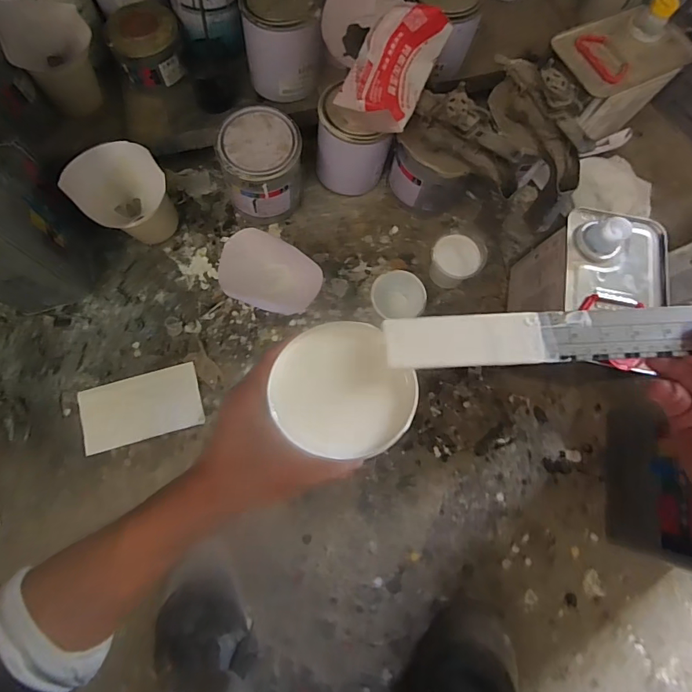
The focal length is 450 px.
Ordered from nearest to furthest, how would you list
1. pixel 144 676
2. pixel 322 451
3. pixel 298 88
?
pixel 322 451, pixel 144 676, pixel 298 88

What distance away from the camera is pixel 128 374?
599mm

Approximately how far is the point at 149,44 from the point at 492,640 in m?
0.834

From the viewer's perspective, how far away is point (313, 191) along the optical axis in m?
0.669

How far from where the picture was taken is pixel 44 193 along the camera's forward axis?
506 mm

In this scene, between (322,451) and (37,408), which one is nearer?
(322,451)

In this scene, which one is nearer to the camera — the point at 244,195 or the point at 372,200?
the point at 244,195

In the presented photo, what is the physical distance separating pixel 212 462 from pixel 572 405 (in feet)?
1.682

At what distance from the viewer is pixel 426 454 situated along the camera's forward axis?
0.624 metres

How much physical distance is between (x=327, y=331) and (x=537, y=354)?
134 mm

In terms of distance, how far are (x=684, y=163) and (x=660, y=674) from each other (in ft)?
2.278

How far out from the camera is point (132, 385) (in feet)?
1.928

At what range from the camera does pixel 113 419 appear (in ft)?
1.906

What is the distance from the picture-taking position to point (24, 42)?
0.513 metres

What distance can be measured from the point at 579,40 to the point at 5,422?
892 millimetres

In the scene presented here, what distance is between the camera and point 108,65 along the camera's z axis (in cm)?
57.8

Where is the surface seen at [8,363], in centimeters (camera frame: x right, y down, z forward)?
(-45.3, 2.1, 58.4)

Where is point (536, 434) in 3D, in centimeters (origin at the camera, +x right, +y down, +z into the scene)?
(24.7, 10.8, 64.0)

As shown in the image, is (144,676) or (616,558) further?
(616,558)

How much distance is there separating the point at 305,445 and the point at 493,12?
0.821 metres

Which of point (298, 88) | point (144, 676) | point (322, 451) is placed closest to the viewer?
point (322, 451)

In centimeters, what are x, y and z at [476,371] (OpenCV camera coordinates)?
(17.2, 2.8, 64.0)

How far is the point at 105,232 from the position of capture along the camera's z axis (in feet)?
2.027
